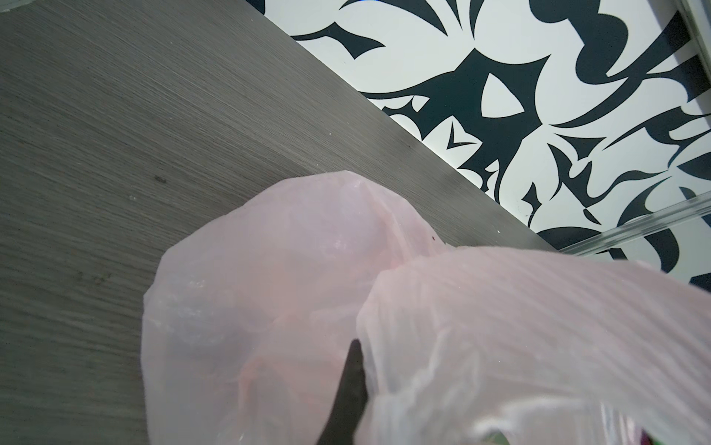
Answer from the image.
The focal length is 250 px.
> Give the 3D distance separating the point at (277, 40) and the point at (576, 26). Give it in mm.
Somewhere around 498 millimetres.
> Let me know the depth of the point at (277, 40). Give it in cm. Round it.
About 40 centimetres from the camera.
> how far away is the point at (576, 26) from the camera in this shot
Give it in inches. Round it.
Approximately 16 inches.
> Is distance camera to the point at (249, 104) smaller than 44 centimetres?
Yes.
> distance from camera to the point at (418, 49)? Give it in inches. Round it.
About 18 inches from the camera.
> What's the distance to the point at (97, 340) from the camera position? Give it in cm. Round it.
Somewhere near 15 centimetres.
